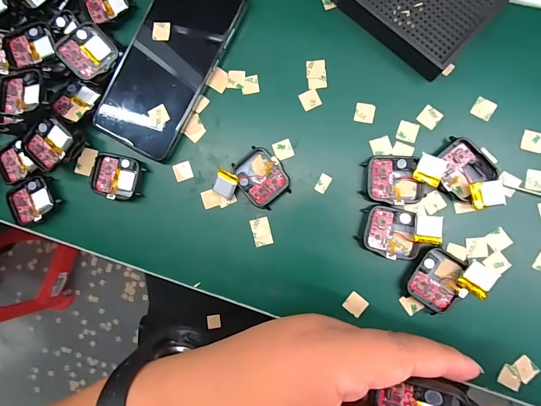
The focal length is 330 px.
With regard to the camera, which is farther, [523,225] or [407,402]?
[523,225]

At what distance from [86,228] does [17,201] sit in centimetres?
6.6

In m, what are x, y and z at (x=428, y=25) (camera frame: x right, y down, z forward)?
(0.123, -0.139, 0.253)

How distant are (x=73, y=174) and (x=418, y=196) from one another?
0.302 m

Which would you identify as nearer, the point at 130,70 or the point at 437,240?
the point at 437,240

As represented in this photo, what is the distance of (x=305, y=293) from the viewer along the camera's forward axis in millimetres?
275

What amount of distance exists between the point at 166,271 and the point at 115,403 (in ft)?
0.431

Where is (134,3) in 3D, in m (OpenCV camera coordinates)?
(-0.124, -0.182, 0.286)

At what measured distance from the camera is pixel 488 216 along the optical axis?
0.260 meters

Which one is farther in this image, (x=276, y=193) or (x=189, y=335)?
(x=276, y=193)

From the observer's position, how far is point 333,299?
0.273 meters

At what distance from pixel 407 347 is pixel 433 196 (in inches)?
5.78

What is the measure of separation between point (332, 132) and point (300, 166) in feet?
0.128

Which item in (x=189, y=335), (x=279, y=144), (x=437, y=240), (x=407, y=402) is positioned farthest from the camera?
(x=279, y=144)

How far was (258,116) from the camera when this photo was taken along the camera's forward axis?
0.280 m

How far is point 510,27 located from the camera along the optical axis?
0.258 meters

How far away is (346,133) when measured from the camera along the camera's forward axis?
0.896ft

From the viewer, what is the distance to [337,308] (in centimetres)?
27.3

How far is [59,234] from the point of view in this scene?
0.297 meters

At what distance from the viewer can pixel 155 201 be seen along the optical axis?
29.0 cm

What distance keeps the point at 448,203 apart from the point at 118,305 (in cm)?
109.5

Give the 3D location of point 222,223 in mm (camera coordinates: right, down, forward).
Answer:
(-42, 17, 284)

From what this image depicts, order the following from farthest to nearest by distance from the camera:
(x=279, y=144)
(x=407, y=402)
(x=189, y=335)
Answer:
(x=279, y=144) → (x=189, y=335) → (x=407, y=402)
